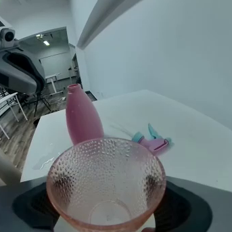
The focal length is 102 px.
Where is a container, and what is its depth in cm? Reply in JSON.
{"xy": [81, 119], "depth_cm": 20.1}
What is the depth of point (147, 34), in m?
0.462
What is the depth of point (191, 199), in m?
0.044
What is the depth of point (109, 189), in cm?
10.7
